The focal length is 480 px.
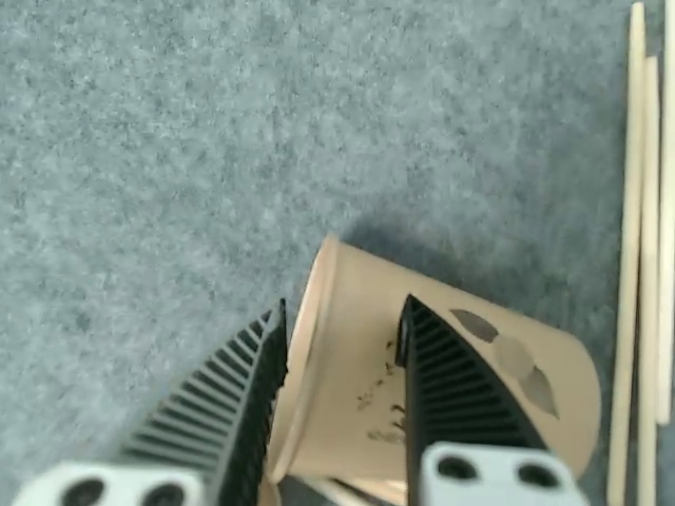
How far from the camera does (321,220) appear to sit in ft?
0.607

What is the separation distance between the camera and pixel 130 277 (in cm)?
19.0

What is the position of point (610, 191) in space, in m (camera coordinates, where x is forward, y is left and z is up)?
(0.183, -0.105, 0.025)

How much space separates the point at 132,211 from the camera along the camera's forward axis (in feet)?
0.615

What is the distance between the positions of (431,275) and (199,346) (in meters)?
0.096

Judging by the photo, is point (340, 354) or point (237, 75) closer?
point (340, 354)

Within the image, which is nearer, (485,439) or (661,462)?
(485,439)

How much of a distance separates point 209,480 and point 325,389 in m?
0.061

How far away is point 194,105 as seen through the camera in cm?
18.3

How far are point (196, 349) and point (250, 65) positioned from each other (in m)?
0.112

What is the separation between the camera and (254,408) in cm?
9.7

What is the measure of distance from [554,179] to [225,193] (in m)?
0.127

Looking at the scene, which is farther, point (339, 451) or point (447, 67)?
point (447, 67)

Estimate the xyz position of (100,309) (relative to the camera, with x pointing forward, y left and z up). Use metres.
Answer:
(0.192, 0.094, -0.021)

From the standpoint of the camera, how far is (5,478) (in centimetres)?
20.1

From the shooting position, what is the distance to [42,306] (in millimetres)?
193

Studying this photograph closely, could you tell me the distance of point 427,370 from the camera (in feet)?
0.337

